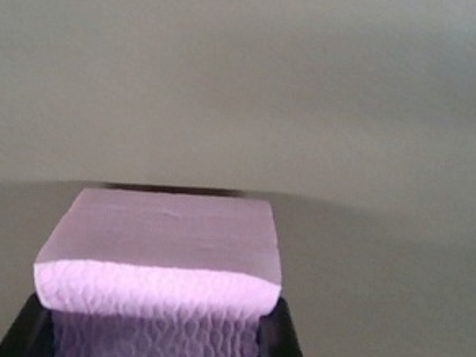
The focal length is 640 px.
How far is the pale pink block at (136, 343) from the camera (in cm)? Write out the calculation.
True size ≈ 4.6 cm
Endpoints: (56, 340), (256, 348)
Size in the image = √((256 − 56)² + (348 − 340)²) = 200 px
Distance = focal length × true size ÷ size in the image = 640 × 4.6 ÷ 200 = 14.7 cm
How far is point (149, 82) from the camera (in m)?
0.209
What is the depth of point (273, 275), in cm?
14.4
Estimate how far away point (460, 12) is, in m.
0.207
